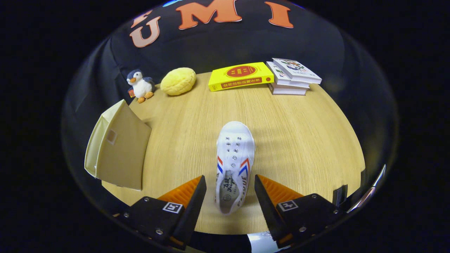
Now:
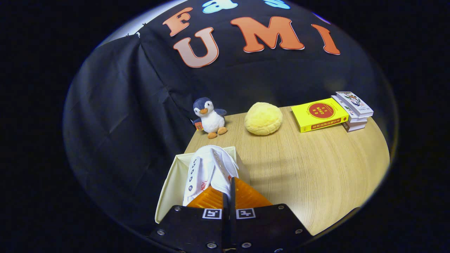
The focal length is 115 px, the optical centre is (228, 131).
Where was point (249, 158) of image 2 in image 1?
[156, 116]
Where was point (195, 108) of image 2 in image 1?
[127, 78]
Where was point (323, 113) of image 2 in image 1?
[241, 73]
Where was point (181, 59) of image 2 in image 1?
[132, 42]
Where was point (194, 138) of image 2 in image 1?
[130, 106]
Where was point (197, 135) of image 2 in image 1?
[133, 102]
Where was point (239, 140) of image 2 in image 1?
[157, 101]
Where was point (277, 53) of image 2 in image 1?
[209, 25]
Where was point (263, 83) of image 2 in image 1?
[192, 52]
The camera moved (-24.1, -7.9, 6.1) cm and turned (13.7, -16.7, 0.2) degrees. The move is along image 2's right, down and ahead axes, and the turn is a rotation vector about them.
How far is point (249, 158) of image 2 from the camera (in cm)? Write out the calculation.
Match in image 1: (156, 116)
Lens distortion: too large to triangulate
Depth: about 41.6 cm
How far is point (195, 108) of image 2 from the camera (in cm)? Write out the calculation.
Match in image 1: (127, 78)
Lens distortion: too large to triangulate
Depth: about 50.4 cm
